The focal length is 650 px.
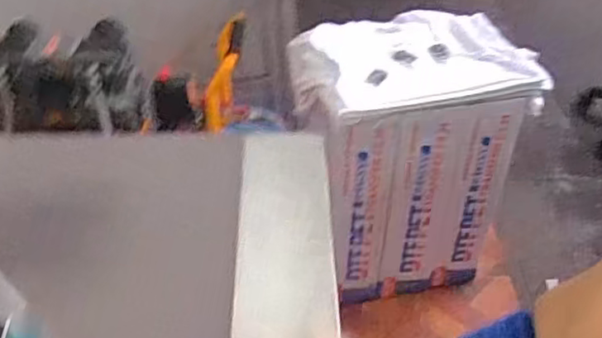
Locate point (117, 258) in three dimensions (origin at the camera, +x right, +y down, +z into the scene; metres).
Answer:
(-0.239, 0.117, 0.861)

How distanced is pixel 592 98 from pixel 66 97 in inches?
81.89

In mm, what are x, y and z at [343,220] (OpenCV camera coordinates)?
(109, 131, 1662)

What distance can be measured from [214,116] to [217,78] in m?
0.172

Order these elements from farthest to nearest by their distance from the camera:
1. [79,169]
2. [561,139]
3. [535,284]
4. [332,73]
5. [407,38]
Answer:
[561,139], [535,284], [407,38], [332,73], [79,169]

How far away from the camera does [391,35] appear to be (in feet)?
5.326

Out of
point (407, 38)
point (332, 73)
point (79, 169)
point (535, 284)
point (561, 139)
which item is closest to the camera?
point (79, 169)

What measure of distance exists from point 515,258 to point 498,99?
27.53 inches

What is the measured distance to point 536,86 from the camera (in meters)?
1.459

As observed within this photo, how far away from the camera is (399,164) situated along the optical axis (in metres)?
1.556

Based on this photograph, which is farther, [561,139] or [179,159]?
[561,139]

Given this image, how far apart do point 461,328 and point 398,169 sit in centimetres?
61.5

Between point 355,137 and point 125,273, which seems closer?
point 125,273

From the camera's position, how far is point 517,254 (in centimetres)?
198.6

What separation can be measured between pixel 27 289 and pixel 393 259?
113.7 centimetres

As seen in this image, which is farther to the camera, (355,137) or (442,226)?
(442,226)

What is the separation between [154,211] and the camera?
0.879 meters

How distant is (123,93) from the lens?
1.385m

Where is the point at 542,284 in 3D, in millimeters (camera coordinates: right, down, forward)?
(738, 353, 1955)

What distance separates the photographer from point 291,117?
5.286 ft

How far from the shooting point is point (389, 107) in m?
1.410

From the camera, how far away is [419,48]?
1.583 meters

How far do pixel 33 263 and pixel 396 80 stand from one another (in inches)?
35.73
